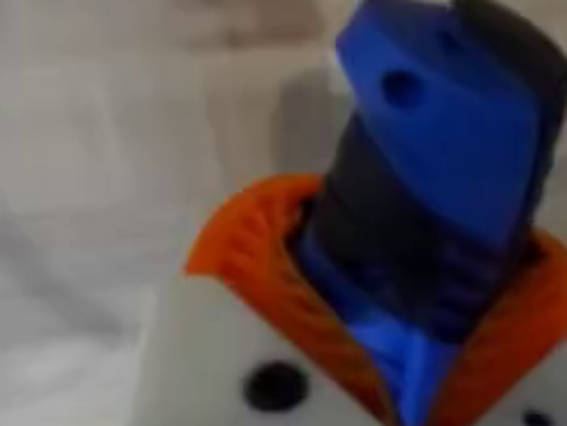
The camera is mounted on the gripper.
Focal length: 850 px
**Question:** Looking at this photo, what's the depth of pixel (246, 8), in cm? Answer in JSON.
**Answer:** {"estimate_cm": 26}

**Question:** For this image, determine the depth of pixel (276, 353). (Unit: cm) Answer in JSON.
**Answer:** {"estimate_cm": 15}

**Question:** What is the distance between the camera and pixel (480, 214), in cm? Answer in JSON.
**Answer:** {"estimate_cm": 16}

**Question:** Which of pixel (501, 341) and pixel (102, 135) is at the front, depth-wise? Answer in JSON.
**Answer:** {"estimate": "pixel (501, 341)"}

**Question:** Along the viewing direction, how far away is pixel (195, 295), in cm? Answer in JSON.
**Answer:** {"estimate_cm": 16}

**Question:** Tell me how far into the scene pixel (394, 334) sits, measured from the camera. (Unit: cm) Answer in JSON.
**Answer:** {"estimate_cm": 17}

